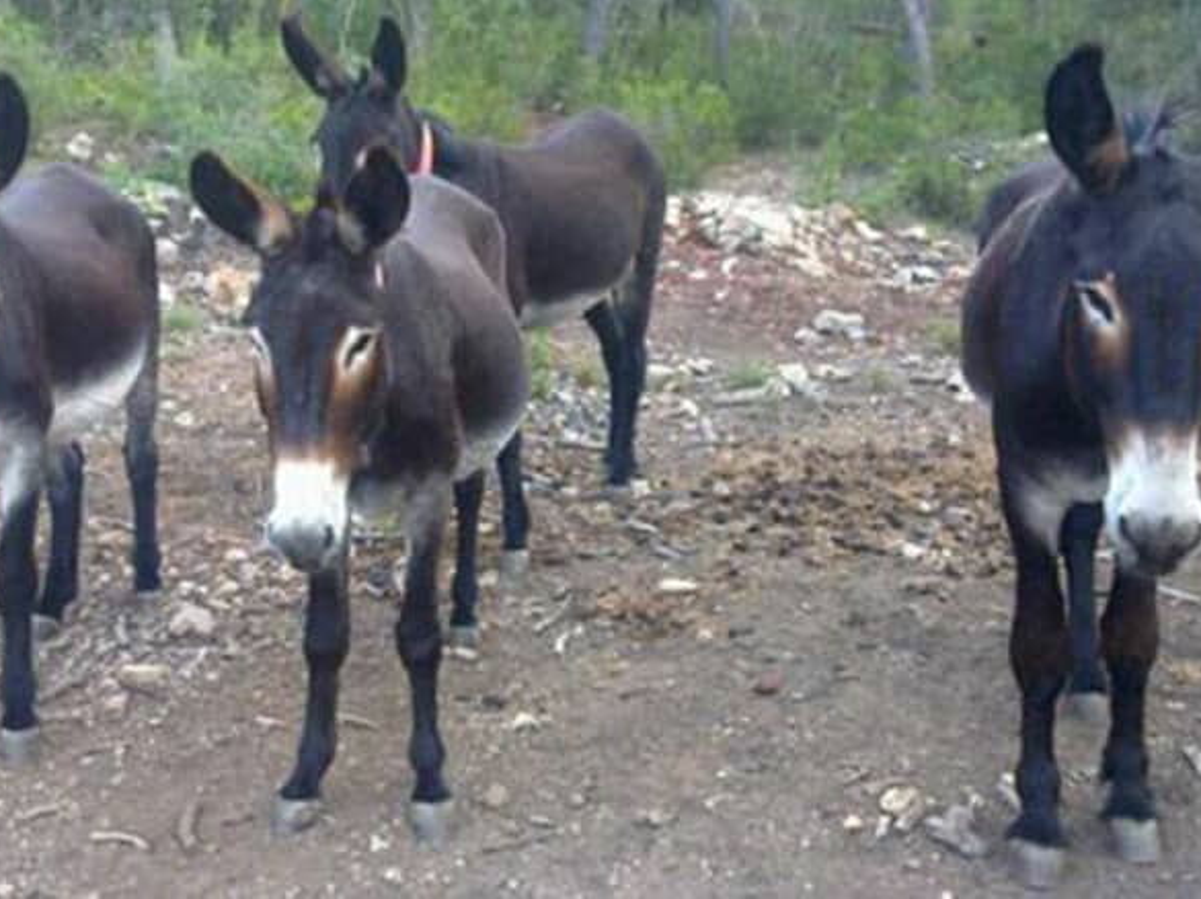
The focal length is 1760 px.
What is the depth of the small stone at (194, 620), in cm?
616.0
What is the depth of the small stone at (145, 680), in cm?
583.6
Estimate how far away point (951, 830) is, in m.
4.859
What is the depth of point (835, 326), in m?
10.469
